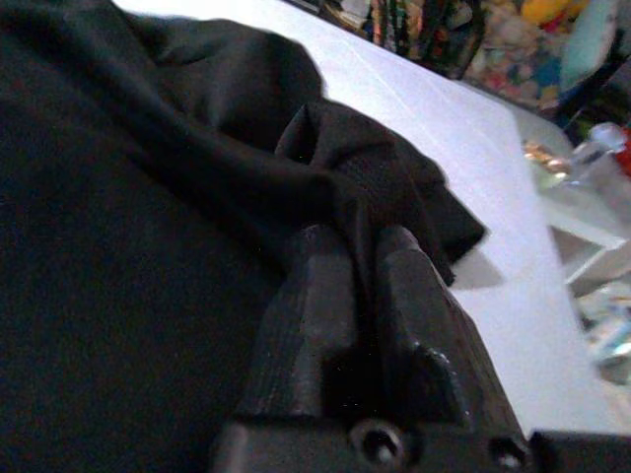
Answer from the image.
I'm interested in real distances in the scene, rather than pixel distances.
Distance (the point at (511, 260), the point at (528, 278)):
0.020 meters
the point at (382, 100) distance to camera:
0.491 meters
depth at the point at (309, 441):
0.055 meters
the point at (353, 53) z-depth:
0.569 meters
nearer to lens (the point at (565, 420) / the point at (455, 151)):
The point at (565, 420)
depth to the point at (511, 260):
0.351 meters
